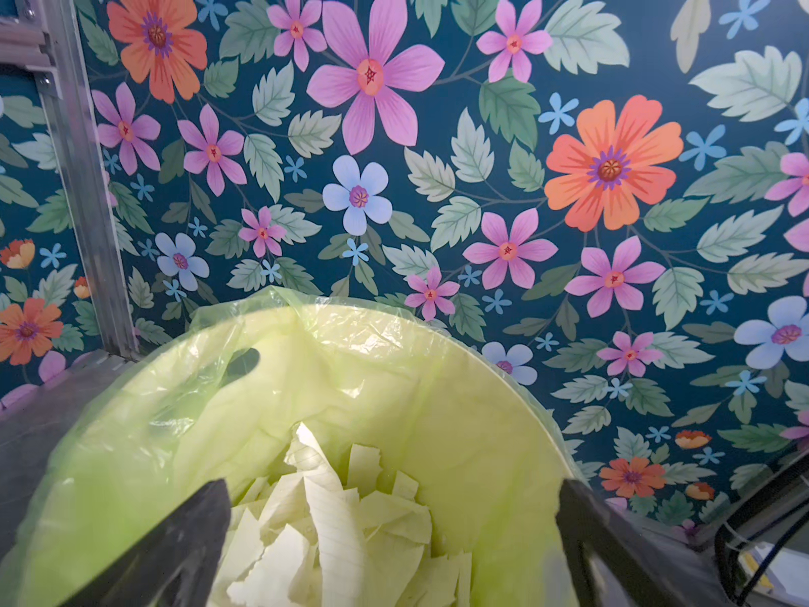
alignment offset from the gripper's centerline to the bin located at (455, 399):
Right by 0.05m; down by 0.10m
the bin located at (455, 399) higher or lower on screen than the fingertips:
Higher
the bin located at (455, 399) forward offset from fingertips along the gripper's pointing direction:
0.15m
